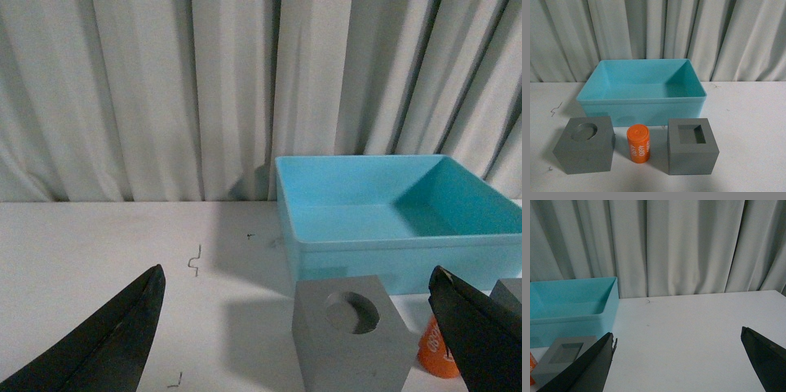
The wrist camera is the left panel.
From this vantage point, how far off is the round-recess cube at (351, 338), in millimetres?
284 millimetres

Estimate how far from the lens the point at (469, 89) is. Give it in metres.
0.54 metres

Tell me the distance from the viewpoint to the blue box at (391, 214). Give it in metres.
0.60 metres

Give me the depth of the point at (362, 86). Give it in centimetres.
53 centimetres

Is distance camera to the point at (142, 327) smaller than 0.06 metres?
Nope

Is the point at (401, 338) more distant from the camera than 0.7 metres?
Nope

